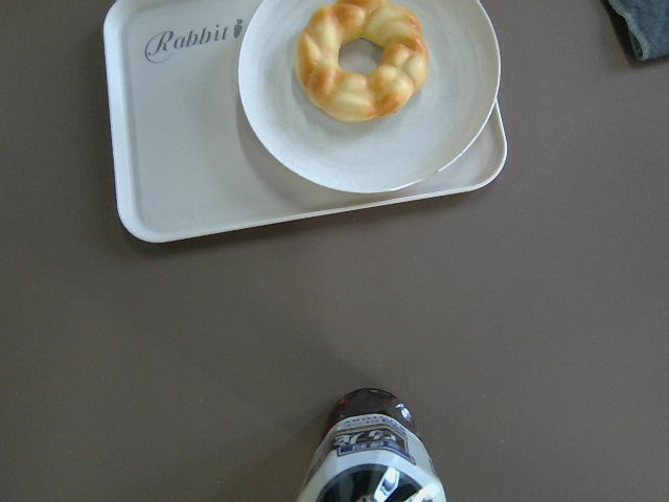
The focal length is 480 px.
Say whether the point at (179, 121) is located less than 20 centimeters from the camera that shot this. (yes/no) no
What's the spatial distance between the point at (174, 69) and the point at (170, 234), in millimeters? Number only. 143
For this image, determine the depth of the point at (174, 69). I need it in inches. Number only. 16
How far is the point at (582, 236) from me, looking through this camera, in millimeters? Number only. 367
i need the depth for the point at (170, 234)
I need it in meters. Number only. 0.38
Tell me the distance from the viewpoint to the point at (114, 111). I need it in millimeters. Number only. 399
